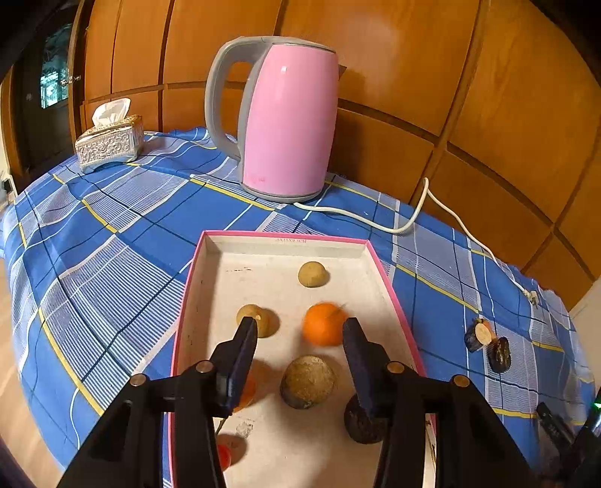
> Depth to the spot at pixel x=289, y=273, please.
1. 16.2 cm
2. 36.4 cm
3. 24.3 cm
3
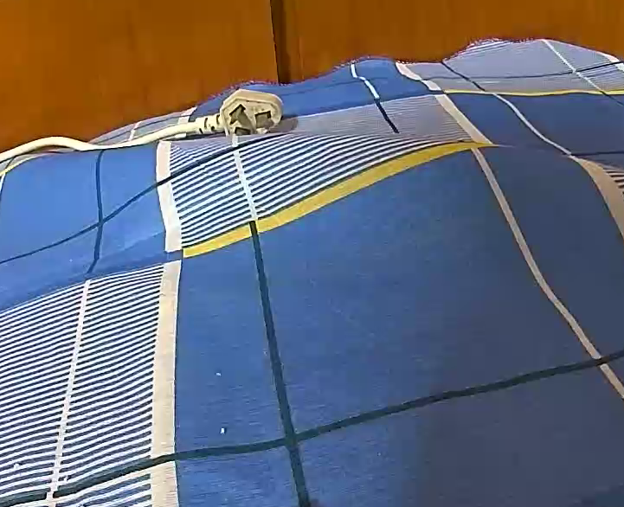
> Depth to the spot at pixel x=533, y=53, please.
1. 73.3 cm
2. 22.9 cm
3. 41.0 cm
3
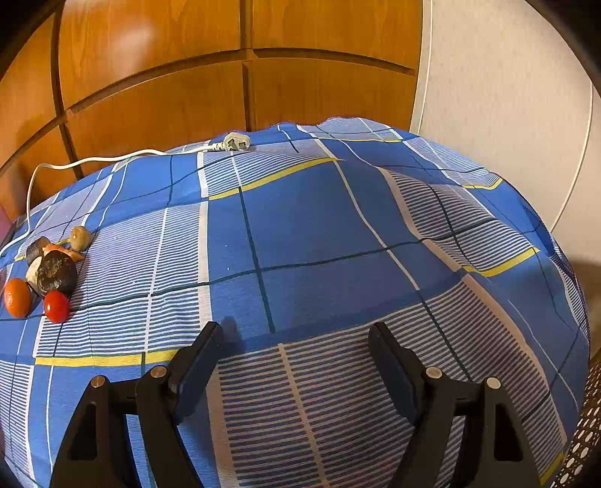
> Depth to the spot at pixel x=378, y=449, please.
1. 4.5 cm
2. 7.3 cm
2
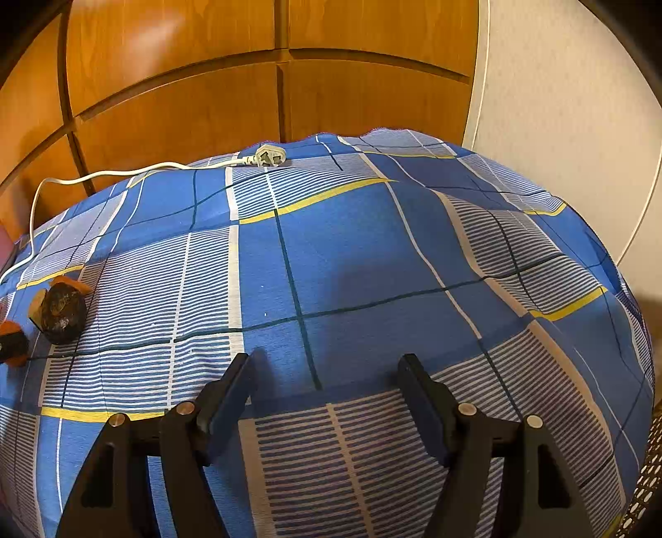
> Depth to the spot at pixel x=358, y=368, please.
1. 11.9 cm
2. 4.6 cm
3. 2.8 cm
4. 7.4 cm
1
